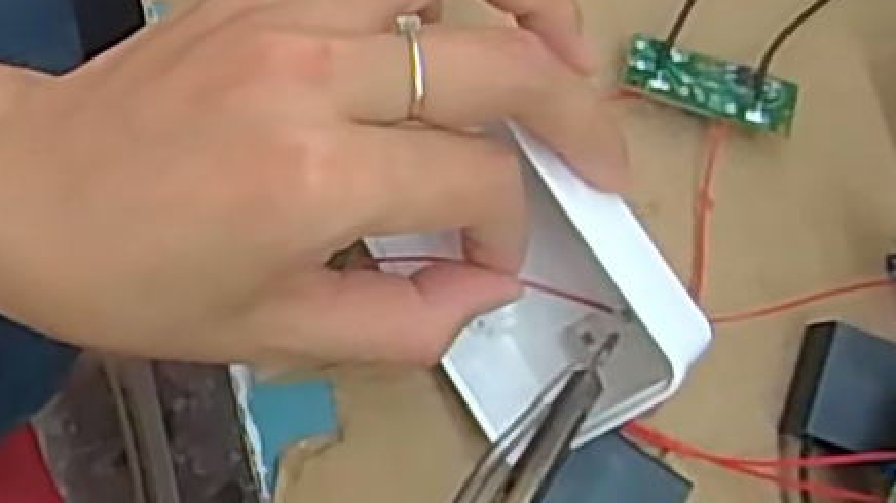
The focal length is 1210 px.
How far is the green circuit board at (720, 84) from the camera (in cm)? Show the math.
Edges: (620, 63), (794, 114)
True size ≈ 4.8 cm
Size in pixels = √((794 - 620)² + (114 - 63)²) = 181 px
Distance = focal length · true size / size in pixels = 1210 · 4.8 / 181 = 32.1 cm
